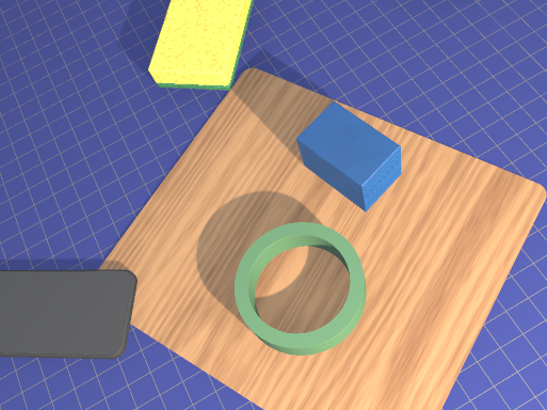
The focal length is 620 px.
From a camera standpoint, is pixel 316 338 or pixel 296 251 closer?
pixel 316 338

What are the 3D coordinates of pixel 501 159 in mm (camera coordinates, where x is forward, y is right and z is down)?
(491, 184, -36)

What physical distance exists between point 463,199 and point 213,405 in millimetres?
246

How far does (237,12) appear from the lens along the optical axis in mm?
579

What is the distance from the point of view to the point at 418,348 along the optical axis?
1.438ft

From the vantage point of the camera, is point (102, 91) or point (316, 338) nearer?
point (316, 338)

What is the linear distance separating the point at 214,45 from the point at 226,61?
0.87 inches

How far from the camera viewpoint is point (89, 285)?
50.3 centimetres

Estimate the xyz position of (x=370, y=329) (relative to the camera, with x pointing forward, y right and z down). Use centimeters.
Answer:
(45.1, 7.1, 9.1)

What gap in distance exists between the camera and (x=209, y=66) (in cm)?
55.7

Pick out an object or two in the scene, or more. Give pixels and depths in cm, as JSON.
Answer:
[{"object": "block", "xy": [350, 155], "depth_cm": 46.6}, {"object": "phone", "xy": [47, 314], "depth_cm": 50.0}, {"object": "sponge", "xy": [203, 34], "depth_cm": 57.5}]

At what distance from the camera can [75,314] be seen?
0.495 meters

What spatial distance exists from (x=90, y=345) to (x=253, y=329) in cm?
13.3

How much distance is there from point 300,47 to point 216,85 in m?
0.086

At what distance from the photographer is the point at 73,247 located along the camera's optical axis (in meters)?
0.534

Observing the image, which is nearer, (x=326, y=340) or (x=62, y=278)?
(x=326, y=340)

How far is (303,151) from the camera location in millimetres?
493

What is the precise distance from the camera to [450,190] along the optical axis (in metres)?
0.486
